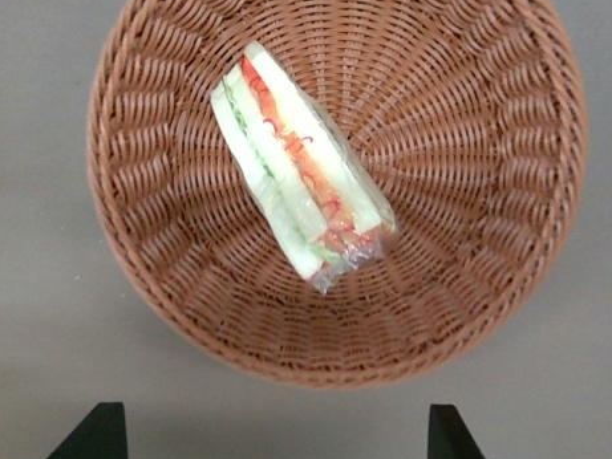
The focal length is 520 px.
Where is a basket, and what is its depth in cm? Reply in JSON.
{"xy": [449, 147], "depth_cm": 33.8}
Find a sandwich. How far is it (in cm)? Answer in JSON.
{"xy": [296, 166], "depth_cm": 25.4}
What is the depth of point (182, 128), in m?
0.340
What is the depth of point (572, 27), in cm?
32.9
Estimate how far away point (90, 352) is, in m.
0.401
